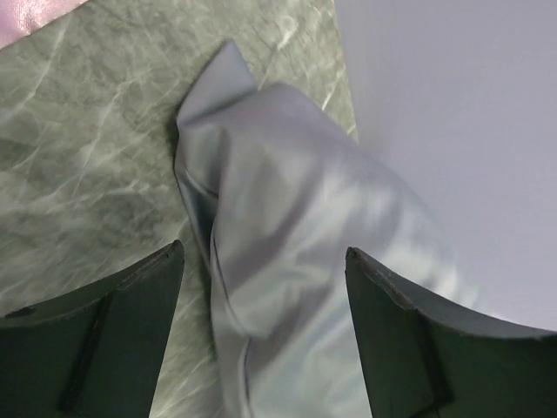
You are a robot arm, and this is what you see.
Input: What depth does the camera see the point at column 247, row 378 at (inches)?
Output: 8.1
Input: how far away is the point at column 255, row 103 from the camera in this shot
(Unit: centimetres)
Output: 21.4
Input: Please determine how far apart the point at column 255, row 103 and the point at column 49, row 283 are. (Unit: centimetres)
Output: 15.4
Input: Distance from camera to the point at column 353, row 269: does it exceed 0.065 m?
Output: yes
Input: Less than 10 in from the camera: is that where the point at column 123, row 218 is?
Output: yes
